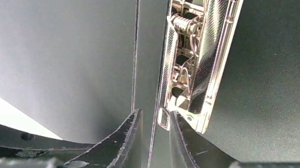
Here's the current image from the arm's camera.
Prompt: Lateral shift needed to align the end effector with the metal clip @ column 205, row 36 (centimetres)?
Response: Right: 2.5 centimetres

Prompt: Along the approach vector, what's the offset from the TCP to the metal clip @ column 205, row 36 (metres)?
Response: 0.019 metres

